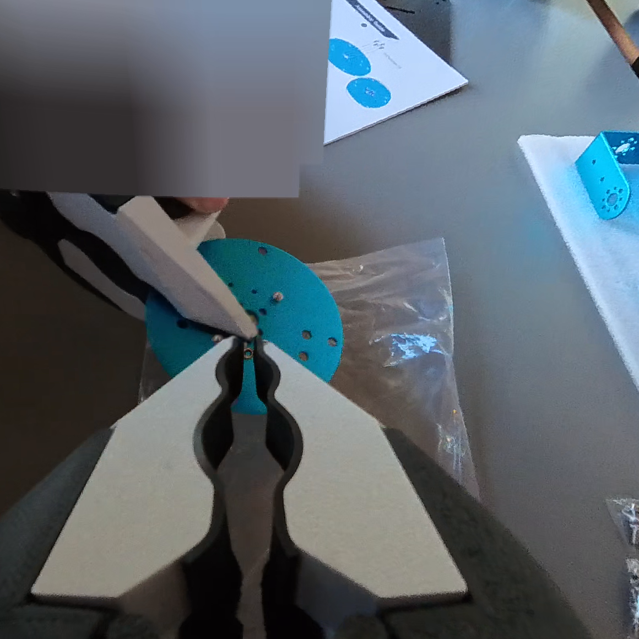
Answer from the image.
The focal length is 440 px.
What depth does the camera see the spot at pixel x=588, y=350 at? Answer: 30.0 centimeters.
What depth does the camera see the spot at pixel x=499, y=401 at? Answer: 26.6 centimeters.
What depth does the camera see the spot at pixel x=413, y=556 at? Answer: 6.7 centimeters.
